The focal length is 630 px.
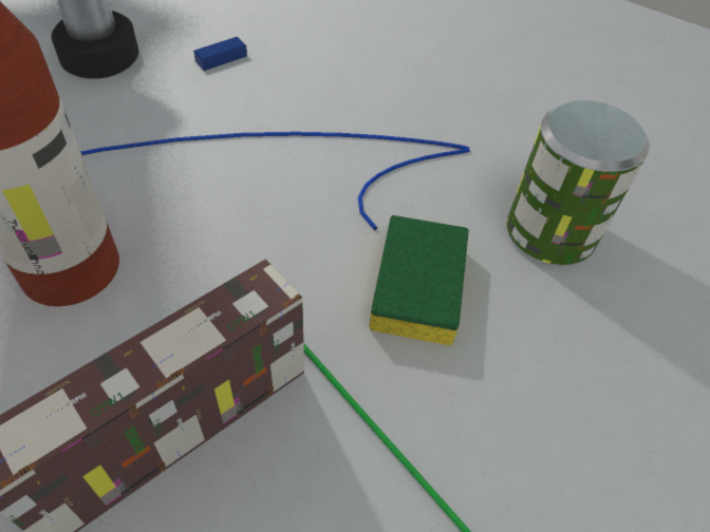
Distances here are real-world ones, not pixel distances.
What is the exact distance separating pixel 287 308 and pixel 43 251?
0.591 feet

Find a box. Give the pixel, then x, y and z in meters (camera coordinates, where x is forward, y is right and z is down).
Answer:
(139, 405), at (0.322, -0.112, 0.073)

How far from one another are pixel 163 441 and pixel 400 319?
17.7cm

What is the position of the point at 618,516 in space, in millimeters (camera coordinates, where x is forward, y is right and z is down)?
(389, 160, 153)

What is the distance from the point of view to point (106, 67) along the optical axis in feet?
2.04

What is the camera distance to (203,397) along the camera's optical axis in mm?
362

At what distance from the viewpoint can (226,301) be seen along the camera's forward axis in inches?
14.17

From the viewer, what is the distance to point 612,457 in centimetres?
41.2

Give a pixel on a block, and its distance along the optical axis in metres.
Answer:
(220, 53), 0.646 metres

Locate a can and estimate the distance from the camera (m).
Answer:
[575, 181], 0.438 m

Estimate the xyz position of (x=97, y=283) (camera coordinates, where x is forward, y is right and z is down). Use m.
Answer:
(0.463, -0.193, 0.013)

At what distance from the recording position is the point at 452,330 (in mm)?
442

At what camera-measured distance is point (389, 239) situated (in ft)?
1.58

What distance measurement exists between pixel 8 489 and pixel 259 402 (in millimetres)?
162

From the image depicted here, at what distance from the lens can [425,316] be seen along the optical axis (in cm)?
44.0

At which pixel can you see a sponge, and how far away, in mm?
(421, 281), 459 mm

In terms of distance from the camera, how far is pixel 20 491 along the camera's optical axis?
0.30 meters

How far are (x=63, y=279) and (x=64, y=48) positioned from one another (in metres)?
0.29
